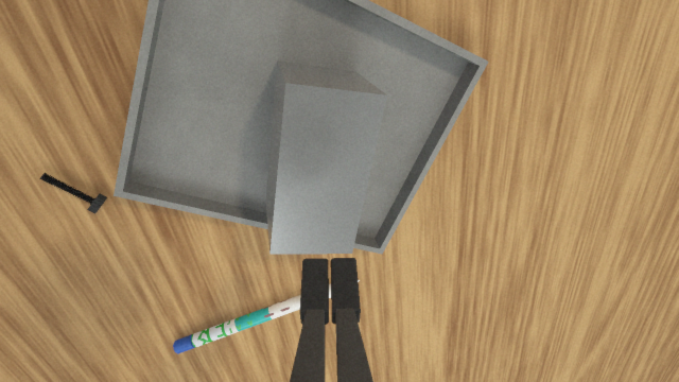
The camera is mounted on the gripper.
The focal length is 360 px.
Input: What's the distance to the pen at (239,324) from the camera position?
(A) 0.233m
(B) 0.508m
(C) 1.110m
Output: A
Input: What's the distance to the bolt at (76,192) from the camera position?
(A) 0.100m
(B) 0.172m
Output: B
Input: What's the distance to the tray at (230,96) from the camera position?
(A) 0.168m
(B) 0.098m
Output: A
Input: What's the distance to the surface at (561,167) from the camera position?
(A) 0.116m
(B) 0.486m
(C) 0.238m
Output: C
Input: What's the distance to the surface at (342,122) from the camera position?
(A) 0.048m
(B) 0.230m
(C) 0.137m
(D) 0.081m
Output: C
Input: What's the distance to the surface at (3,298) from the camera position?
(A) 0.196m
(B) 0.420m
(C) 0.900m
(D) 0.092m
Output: A
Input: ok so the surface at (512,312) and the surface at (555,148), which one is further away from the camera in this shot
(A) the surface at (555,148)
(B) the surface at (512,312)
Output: B
